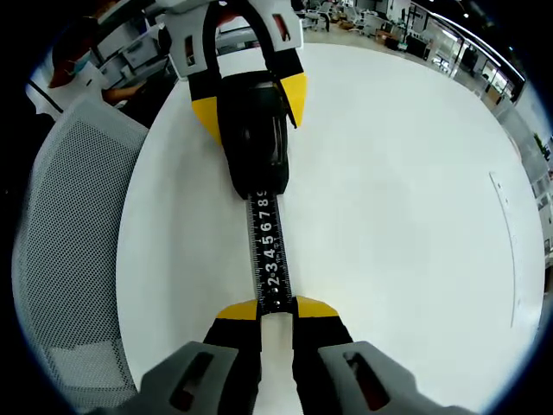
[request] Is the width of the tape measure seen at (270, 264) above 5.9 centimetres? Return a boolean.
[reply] False
